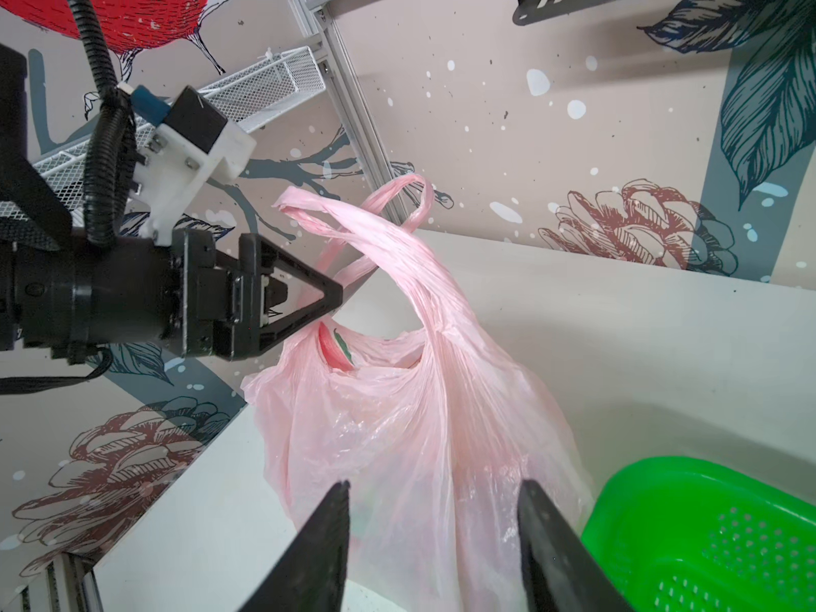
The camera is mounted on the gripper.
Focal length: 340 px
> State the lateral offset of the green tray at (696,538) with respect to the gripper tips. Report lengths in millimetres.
198 mm to the right, more or less.
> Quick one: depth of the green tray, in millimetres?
I'd estimate 259 mm.
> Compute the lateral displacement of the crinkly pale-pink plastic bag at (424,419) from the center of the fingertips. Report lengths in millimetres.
7 mm to the left, approximately.
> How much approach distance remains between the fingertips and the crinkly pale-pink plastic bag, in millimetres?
Something like 87 mm.
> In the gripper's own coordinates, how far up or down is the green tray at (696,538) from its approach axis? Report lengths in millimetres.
Move 177 mm down.
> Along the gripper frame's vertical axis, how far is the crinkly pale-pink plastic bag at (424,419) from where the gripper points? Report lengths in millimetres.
It's 57 mm down.
